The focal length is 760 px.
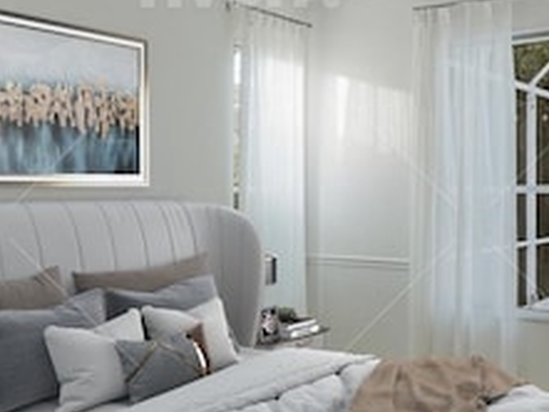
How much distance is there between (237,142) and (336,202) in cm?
93

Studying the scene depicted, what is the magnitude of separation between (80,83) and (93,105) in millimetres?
128

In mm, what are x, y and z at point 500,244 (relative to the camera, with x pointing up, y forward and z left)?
(-228, 4463, -1352)

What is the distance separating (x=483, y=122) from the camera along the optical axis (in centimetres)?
447

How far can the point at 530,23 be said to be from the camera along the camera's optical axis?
14.3 ft

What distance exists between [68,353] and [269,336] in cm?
168

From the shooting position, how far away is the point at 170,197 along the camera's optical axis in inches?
168

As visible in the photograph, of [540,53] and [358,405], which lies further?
[540,53]

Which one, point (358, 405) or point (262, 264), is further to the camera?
point (262, 264)

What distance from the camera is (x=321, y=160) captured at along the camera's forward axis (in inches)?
208

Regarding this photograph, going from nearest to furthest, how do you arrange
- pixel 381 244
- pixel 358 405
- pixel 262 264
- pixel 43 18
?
pixel 358 405 < pixel 43 18 < pixel 262 264 < pixel 381 244

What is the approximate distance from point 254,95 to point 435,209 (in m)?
1.33

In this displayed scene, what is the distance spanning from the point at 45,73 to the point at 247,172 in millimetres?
1485

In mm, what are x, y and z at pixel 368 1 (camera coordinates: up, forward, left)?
(1370, 5024, -637)

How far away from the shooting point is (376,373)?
2.85 metres

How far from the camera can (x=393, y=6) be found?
16.1 feet

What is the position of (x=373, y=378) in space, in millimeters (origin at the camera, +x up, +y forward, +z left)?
(-635, 2791, -370)

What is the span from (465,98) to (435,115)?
22 cm

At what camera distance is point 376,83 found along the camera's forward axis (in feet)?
16.4

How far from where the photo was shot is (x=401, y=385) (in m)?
2.66

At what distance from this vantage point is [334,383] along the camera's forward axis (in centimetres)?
284

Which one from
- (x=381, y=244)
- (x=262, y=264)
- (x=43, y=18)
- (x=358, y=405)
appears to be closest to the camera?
(x=358, y=405)
